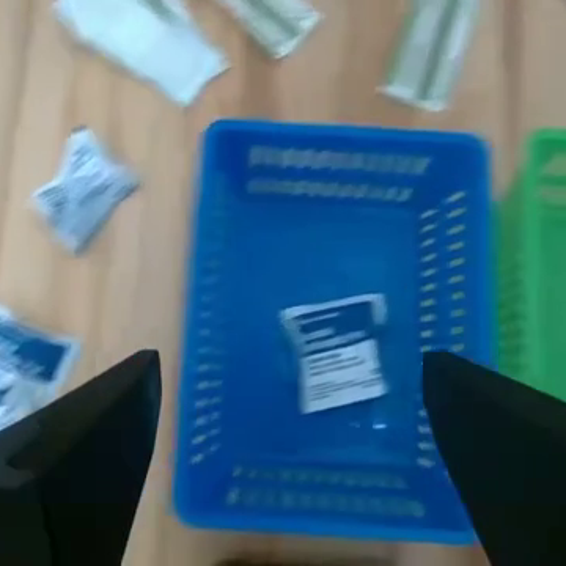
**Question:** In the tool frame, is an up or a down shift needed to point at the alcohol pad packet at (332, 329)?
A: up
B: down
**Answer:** B

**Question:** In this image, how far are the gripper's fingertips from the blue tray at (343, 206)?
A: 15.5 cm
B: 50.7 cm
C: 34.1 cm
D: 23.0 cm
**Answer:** A

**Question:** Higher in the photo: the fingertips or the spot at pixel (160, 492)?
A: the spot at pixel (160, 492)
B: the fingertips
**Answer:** B

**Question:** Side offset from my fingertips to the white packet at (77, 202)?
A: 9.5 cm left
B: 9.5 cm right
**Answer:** A

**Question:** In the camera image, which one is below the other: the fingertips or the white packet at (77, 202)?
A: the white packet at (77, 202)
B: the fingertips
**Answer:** B

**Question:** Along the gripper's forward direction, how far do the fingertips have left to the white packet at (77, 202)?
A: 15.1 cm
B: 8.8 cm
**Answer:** A

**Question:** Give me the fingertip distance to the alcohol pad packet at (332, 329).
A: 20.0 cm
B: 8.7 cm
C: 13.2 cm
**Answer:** C

